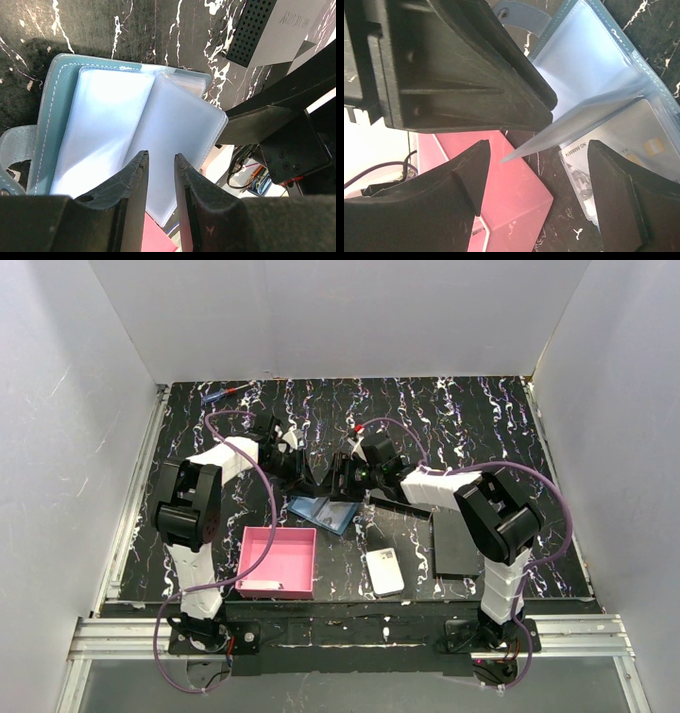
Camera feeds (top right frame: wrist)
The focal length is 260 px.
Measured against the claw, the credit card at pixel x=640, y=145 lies right.
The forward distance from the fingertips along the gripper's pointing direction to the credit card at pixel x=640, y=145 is 0.6cm.
